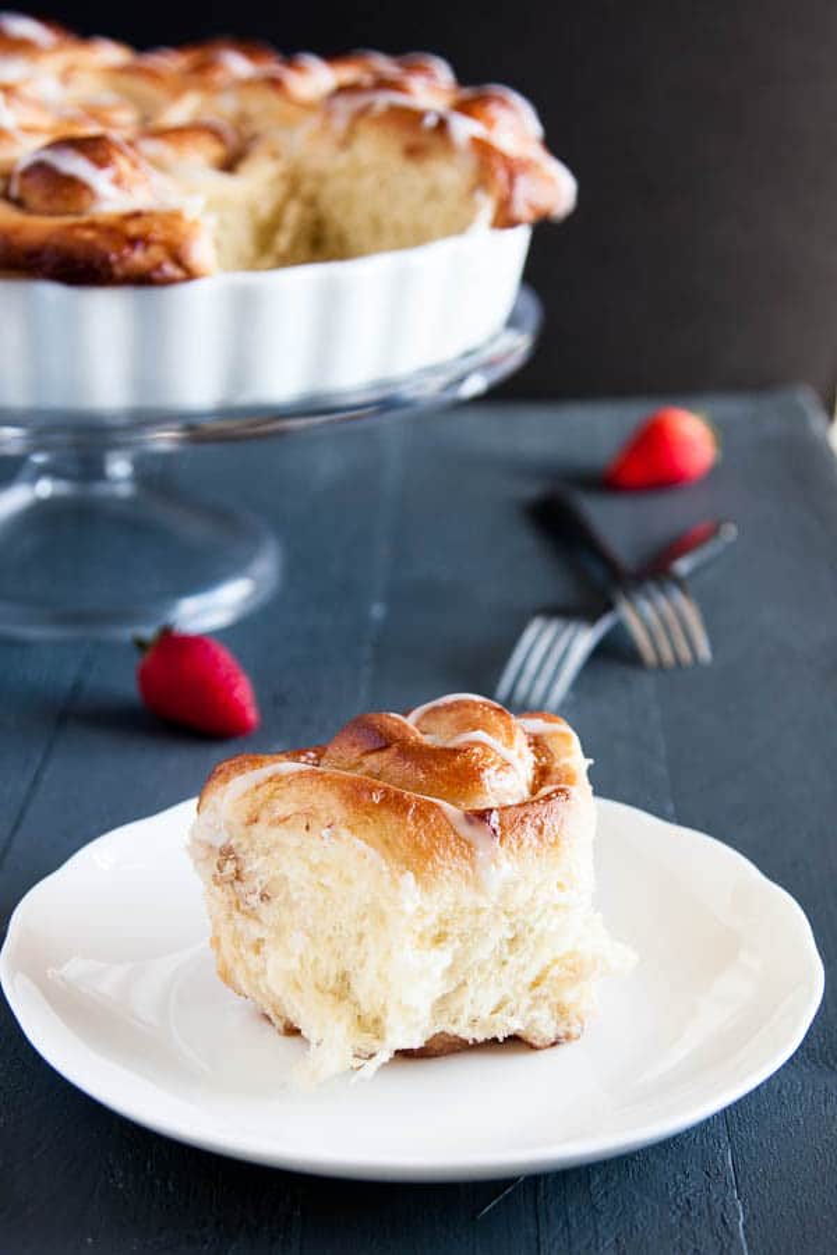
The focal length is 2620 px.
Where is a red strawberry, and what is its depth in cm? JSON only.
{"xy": [195, 685], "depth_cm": 73.7}
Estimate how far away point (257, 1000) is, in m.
0.572
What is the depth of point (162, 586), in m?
0.851
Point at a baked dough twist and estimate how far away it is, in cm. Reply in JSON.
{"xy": [409, 883], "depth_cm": 54.7}
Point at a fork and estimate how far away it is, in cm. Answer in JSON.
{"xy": [632, 605], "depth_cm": 81.4}
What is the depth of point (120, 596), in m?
0.842
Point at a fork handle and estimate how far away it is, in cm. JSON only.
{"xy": [579, 536], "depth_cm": 88.3}
